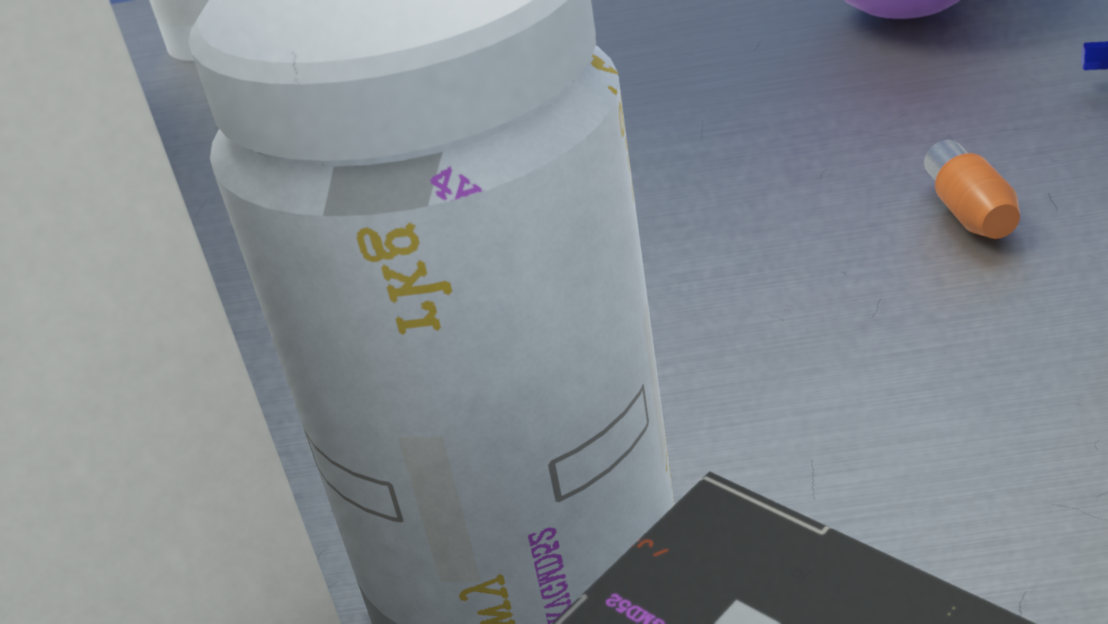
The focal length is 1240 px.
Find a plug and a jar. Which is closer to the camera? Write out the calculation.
Plug: at (973, 190), depth ≈ 31.4 cm
Jar: at (448, 287), depth ≈ 17.1 cm
Compare the depths: 17.1 < 31.4
Closer: jar
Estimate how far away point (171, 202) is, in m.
0.128
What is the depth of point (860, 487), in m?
0.254
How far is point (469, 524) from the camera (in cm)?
19.6
